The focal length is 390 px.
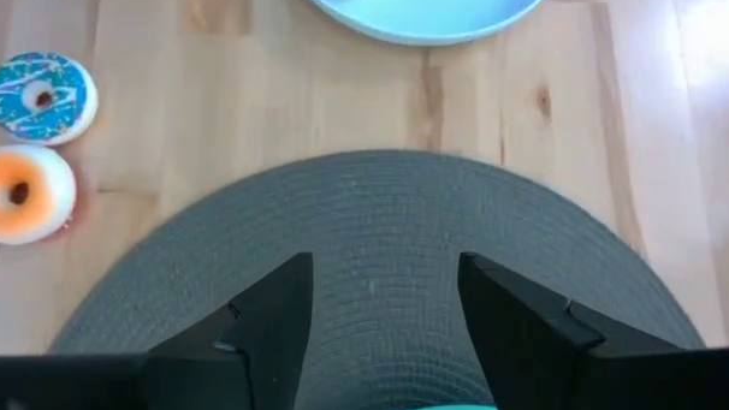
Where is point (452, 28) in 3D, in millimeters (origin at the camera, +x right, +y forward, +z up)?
(51, 229, 102)

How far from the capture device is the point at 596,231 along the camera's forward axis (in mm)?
219

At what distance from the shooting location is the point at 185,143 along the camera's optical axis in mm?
210

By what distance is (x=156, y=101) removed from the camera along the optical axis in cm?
21.3

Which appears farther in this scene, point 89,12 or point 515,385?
point 89,12

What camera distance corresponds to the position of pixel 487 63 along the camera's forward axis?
233 mm

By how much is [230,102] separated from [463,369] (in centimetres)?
18.8

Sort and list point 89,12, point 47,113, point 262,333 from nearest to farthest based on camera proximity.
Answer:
point 262,333 → point 47,113 → point 89,12

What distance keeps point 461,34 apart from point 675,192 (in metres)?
0.15

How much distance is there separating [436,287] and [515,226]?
56mm

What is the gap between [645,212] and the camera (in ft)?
0.73

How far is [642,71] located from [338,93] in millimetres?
187

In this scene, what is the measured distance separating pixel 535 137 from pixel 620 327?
17.8 cm

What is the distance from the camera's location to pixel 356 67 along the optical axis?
226mm

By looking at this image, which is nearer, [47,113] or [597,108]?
[47,113]

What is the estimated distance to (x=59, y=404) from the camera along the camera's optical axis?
0.117 ft

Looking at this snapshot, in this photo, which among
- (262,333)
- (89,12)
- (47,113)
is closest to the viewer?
(262,333)

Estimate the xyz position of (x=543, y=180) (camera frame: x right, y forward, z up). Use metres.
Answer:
(0.101, 0.223, 0.014)

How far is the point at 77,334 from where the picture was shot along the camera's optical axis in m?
0.19

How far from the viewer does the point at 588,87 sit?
23.6 cm

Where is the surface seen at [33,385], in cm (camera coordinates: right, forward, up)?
(-3.0, 3.5, -1.7)

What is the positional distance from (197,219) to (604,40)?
0.26 metres

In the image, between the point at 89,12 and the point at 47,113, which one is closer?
the point at 47,113
